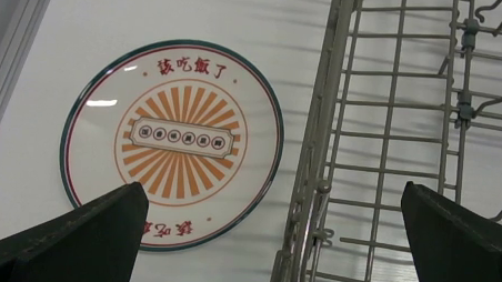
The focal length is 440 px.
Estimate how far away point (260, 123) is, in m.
0.393
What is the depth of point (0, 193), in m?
0.394
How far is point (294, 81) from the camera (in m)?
0.415
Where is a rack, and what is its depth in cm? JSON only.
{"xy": [482, 41], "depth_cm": 41.3}
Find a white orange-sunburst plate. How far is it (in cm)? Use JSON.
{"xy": [179, 118], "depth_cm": 40.2}
